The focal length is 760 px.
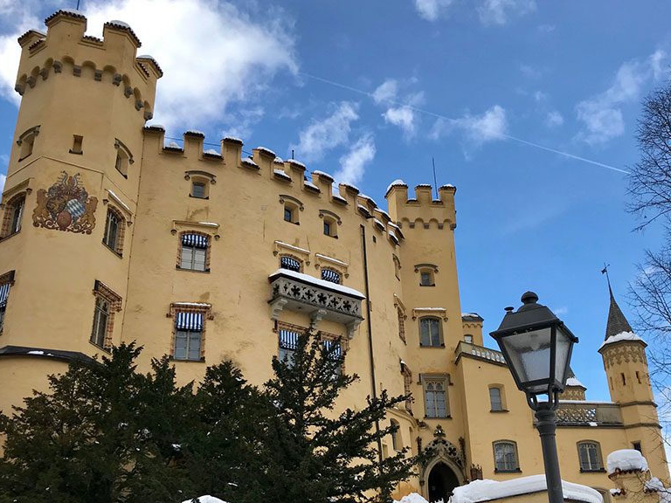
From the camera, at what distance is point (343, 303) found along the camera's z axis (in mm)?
31332

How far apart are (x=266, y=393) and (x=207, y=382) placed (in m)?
3.86

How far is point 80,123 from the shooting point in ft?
90.8

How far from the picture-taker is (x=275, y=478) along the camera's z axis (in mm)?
13209

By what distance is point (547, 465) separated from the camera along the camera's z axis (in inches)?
296

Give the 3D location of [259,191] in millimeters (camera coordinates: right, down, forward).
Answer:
(-3202, -2510, 31939)

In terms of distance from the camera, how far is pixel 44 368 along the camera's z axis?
918 inches

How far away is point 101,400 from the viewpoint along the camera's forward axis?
18.4 m

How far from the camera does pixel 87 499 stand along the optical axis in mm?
16559

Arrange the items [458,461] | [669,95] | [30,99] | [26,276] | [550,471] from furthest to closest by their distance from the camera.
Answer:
1. [458,461]
2. [30,99]
3. [26,276]
4. [669,95]
5. [550,471]

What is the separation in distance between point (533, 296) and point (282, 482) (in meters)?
6.65

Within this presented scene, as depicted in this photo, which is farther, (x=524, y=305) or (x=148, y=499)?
(x=148, y=499)

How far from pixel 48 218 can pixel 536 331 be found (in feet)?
70.3

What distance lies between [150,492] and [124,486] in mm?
2446

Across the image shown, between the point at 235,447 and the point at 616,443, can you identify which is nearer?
the point at 235,447

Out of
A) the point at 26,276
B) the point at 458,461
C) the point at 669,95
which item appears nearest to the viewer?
the point at 669,95

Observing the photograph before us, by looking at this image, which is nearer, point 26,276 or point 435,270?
point 26,276

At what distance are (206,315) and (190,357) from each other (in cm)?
165

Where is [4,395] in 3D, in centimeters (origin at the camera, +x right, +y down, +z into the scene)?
(-975, 424, 2269)

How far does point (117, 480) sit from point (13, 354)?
7.44 meters

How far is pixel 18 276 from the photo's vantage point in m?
24.6

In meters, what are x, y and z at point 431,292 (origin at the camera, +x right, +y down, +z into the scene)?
(4.94, 2.10, 38.99)

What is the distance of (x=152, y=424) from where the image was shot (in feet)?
56.9
